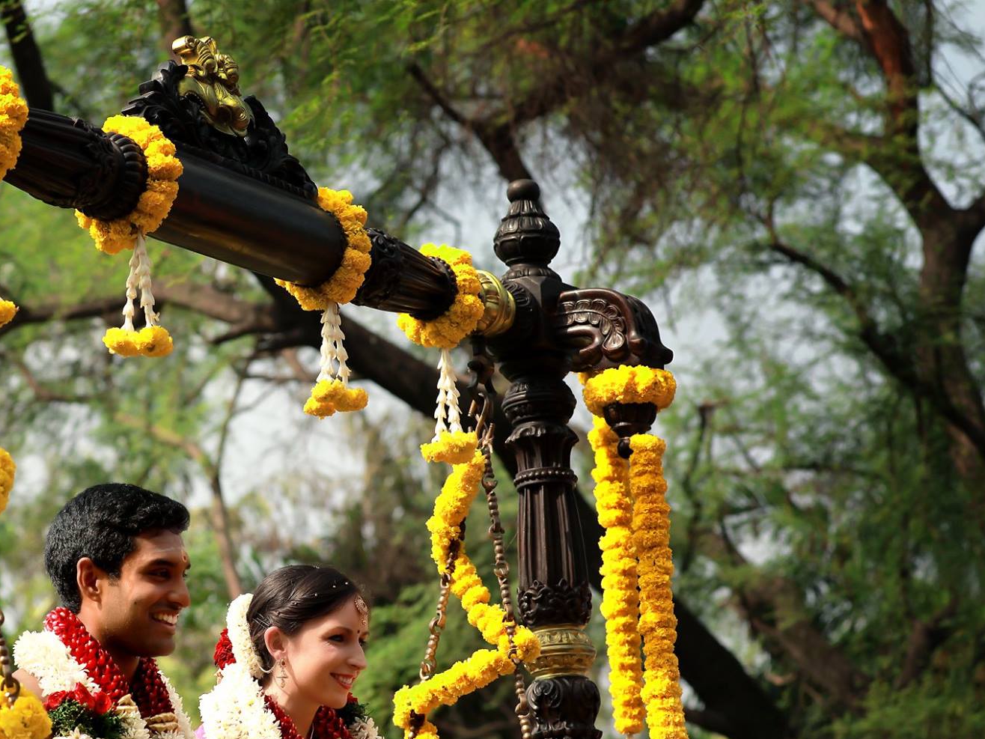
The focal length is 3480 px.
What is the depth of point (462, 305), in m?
9.422
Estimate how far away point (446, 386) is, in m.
9.258
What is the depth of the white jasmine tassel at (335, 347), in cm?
849.2
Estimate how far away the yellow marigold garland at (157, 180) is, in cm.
746.5
